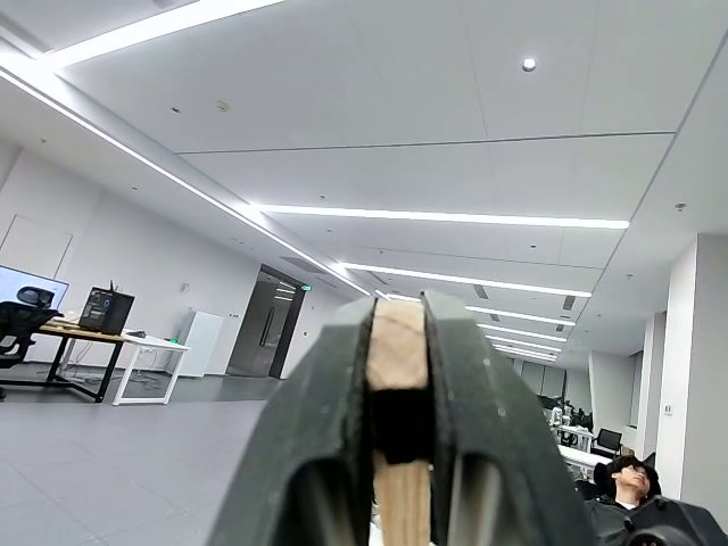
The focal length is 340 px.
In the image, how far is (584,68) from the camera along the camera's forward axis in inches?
67.62

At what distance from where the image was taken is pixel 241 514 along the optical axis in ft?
0.149

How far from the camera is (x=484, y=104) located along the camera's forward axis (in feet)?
6.639

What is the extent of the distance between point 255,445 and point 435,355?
35mm

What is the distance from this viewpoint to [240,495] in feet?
0.155

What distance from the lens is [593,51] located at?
1634 millimetres

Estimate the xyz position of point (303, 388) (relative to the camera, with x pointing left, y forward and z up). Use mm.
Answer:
(13, 60, -17)

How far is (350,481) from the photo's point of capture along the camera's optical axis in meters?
0.053

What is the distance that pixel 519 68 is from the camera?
1790 millimetres

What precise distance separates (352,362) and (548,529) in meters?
0.037

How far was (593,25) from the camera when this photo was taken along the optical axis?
152.8 centimetres

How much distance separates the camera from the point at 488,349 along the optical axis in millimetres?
65

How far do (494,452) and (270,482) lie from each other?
0.105 ft

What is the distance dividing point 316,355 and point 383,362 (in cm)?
1.4

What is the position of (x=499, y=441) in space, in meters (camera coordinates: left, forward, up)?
(-0.018, 0.051, -0.022)

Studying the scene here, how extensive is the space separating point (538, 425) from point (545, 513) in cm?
1.3

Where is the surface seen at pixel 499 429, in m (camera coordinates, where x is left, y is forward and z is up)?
(-0.019, 0.052, -0.021)
